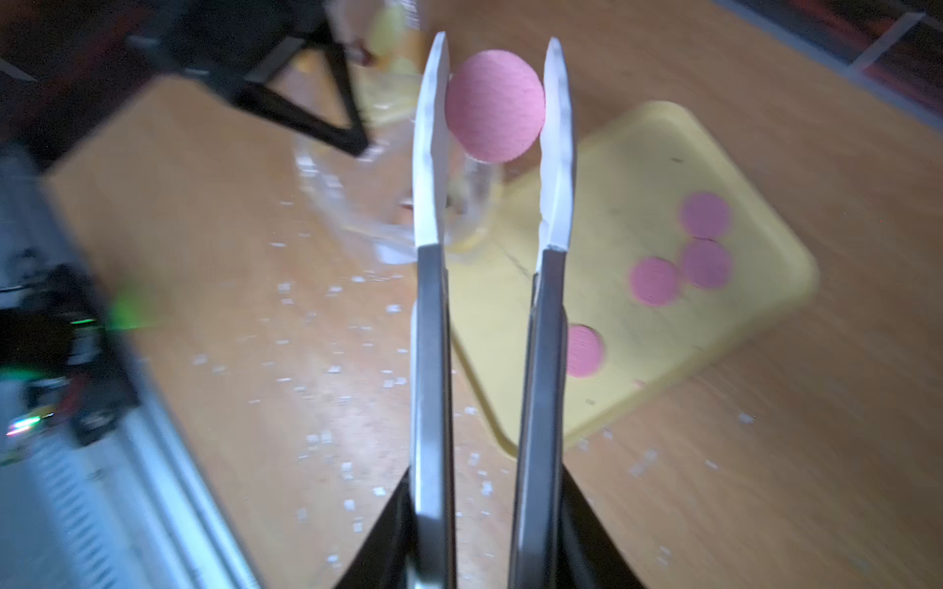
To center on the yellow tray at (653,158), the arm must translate right.
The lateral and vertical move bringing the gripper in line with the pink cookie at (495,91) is 5 mm to the right and 94 mm up.
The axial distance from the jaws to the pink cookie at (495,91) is 61 mm.
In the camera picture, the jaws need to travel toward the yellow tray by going up.
